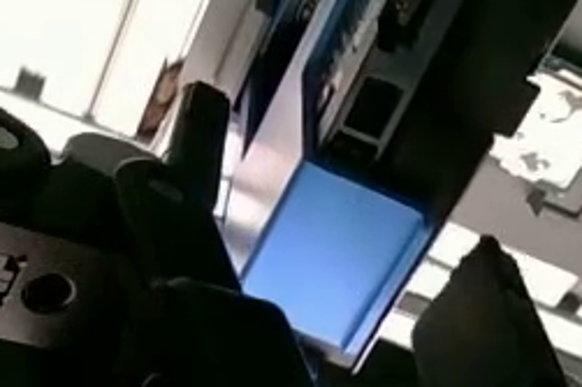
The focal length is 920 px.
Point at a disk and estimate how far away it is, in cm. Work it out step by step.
Pixel: (339, 246)
Edges: (272, 221), (388, 288)
Size in pixels = sqrt((388 - 272)^2 + (288 - 221)^2) = 134 px
Real size: about 2.0 cm
Depth = focal length * real size / size in pixels = 920 * 2.0 / 134 = 13.7 cm
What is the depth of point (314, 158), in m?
0.13
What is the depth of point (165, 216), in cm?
11.1
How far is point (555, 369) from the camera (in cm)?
12.5
